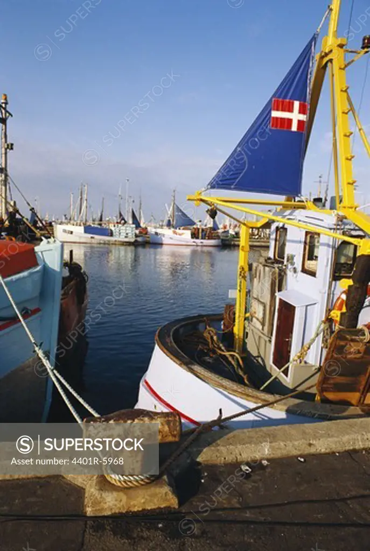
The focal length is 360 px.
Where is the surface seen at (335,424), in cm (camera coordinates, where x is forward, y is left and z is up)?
(483, -205, -203)

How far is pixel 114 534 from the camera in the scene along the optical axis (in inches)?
126

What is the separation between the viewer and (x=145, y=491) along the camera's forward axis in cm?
352

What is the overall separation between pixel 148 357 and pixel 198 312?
30.7ft

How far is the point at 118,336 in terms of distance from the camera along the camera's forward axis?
19125 millimetres

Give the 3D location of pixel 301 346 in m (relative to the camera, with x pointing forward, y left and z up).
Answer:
(7.98, -2.61, -1.59)

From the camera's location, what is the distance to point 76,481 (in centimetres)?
381

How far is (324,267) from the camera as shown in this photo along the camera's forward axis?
7.56 meters

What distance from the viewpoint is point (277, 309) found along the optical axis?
28.6 feet

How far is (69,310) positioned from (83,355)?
232 centimetres

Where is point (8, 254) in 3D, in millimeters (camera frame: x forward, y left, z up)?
(8812, 4367, 527)

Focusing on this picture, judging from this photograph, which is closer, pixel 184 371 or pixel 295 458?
pixel 295 458

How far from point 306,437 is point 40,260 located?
809 centimetres

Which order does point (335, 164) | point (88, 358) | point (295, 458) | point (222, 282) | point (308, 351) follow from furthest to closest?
point (222, 282), point (88, 358), point (335, 164), point (308, 351), point (295, 458)

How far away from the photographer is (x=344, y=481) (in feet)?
13.1

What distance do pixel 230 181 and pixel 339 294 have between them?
12.5ft

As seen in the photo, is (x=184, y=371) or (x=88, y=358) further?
(x=88, y=358)

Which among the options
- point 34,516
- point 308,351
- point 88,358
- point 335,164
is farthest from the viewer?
point 88,358

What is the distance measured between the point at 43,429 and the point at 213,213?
21.7ft

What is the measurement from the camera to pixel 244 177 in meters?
8.98

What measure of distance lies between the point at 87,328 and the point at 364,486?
18.2 m

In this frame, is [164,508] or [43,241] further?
[43,241]

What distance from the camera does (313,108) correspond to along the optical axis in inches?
399
